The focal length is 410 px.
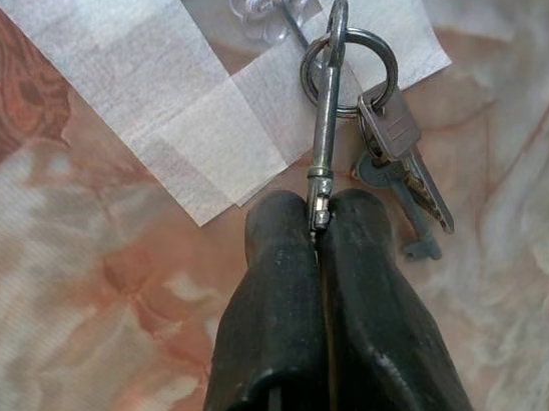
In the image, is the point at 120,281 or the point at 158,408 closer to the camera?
the point at 120,281

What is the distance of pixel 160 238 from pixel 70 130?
41 millimetres

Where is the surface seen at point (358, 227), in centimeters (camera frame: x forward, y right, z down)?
(8.3, 1.7, 0.5)

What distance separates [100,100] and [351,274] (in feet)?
0.270

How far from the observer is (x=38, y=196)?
0.112 metres

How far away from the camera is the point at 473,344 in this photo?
8.40 inches

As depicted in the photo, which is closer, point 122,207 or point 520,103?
point 122,207

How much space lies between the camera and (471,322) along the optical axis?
0.205m

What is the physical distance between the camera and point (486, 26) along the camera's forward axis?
143 mm

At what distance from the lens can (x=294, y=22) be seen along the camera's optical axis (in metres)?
0.119

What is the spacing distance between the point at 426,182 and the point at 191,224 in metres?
0.077

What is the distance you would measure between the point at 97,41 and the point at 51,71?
0.045 feet

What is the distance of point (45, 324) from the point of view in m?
0.125

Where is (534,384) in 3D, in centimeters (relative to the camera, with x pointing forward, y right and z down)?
(26.5, 17.3, 11.9)

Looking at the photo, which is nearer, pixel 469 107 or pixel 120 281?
pixel 120 281

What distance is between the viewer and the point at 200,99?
118 mm

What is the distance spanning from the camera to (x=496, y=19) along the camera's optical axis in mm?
144
